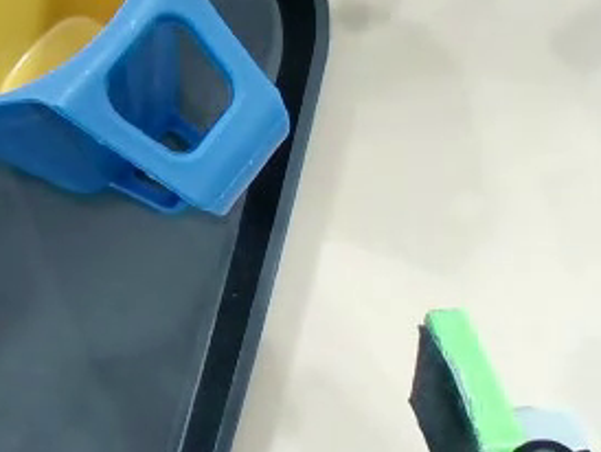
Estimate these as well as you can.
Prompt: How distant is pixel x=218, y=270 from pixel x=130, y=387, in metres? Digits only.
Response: 0.044

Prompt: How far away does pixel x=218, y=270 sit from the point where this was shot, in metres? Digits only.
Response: 0.240

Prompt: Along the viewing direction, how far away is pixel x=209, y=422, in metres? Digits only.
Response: 0.225

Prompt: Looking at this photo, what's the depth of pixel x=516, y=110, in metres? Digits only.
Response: 0.258

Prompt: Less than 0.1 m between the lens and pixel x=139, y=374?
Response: no

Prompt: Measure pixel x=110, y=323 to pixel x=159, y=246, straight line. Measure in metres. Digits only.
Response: 0.028

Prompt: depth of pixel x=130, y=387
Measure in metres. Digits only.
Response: 0.233

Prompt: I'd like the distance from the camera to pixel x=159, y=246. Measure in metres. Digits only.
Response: 0.239

